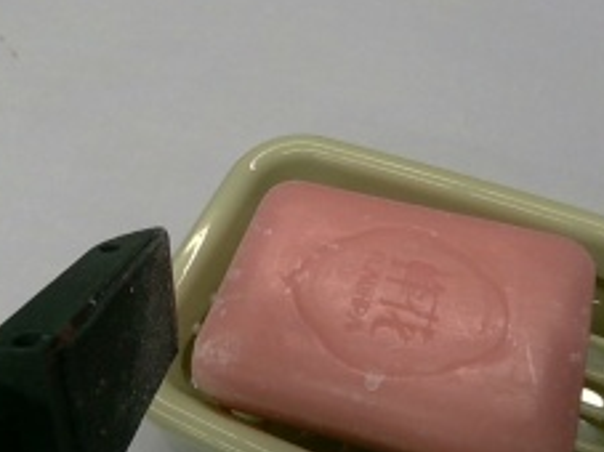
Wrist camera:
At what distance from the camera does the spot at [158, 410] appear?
The spot at [158, 410] sits about 12.4 cm away.
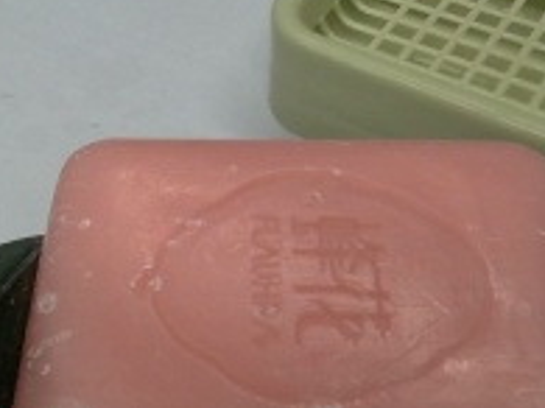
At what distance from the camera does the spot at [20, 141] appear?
The spot at [20, 141] sits about 19.2 cm away.
